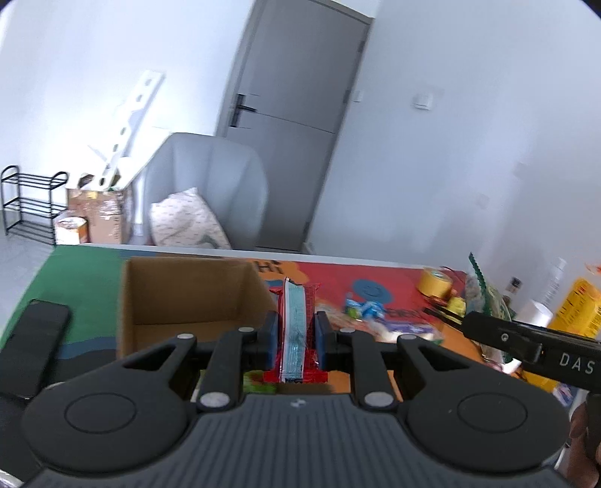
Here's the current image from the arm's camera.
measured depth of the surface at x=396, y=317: 51 cm.
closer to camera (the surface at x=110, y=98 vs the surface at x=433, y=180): The surface at x=433, y=180.
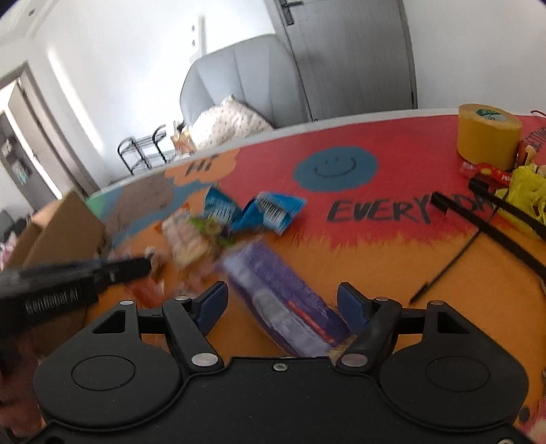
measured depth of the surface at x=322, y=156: 30 cm.
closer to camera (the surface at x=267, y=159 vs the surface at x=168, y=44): The surface at x=267, y=159.
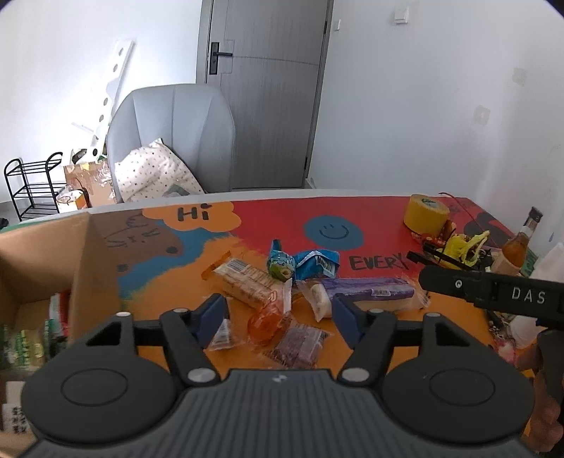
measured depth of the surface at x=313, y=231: 39 cm.
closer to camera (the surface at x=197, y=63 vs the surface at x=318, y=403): The surface at x=318, y=403.
